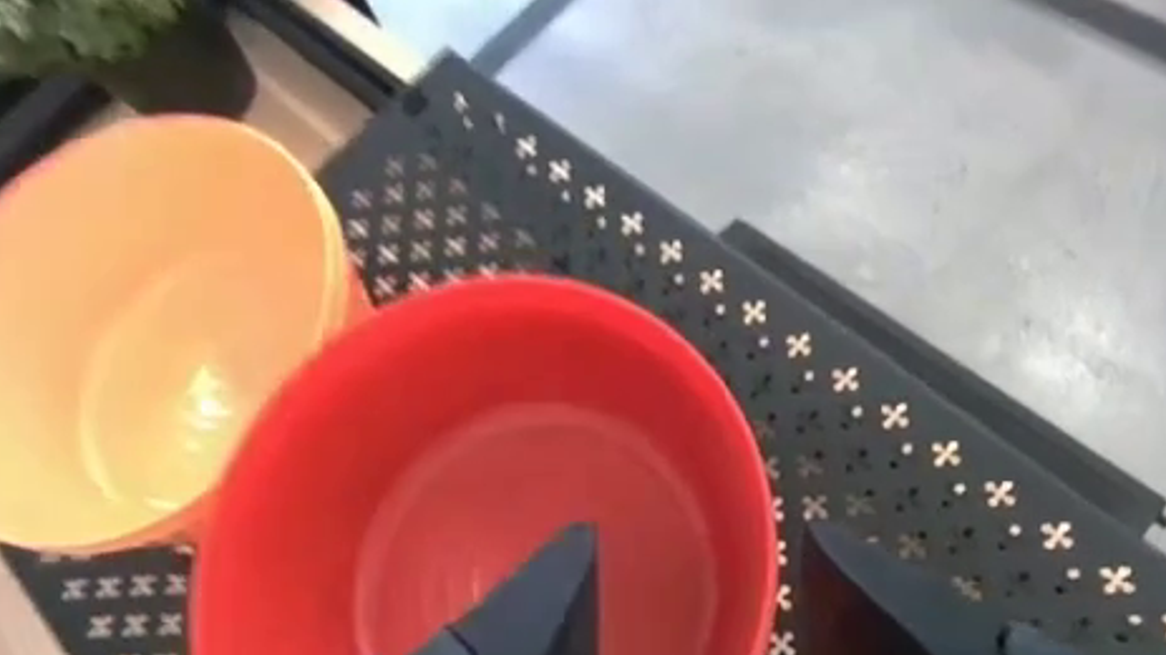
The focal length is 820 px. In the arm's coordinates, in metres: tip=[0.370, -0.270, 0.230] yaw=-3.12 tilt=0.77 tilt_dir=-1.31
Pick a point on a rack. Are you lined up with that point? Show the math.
Rack: at (945, 482)
Where the gripper would land if it went straight down: (755, 622)
Error right in the picture ≈ 0.044 m
Error up in the picture ≈ 0.041 m
Picture right, in the arm's axes = (cos(yaw), sin(yaw)) = (cos(-3.12), sin(-3.12)) = (-1.000, -0.022)
Picture up, in the arm's axes = (-sin(yaw), cos(yaw)) = (0.022, -1.000)
Move = error right × picture right + error up × picture up = 0.044 × (-1.000, -0.022) + 0.041 × (0.022, -1.000) = (-0.043, -0.042) m
Goal = tip + move = (0.370, -0.270) + (-0.043, -0.042) = (0.327, -0.312) m
Distance to move = √((-0.043)² + (-0.042)²) = 0.060 m
Lined up (within 0.02 m)? 0.060 ≥ 0.02, so no
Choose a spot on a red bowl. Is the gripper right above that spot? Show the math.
Red bowl: at (479, 545)
Where the gripper would land if it went straight down: (755, 622)
Error right in the picture ≈ -0.073 m
Error up in the picture ≈ 0.027 m
Picture right, in the arm's axes = (cos(yaw), sin(yaw)) = (cos(-3.12), sin(-3.12)) = (-1.000, -0.022)
Picture up, in the arm's axes = (-sin(yaw), cos(yaw)) = (0.022, -1.000)
Move = error right × picture right + error up × picture up = -0.073 × (-1.000, -0.022) + 0.027 × (0.022, -1.000) = (0.074, -0.025) m
Goal = tip + move = (0.370, -0.270) + (0.074, -0.025) = (0.444, -0.295) m
Distance to move = √(0.074² + (-0.025)²) = 0.078 m
Lined up (within 0.02 m)? 0.078 ≥ 0.02, so no
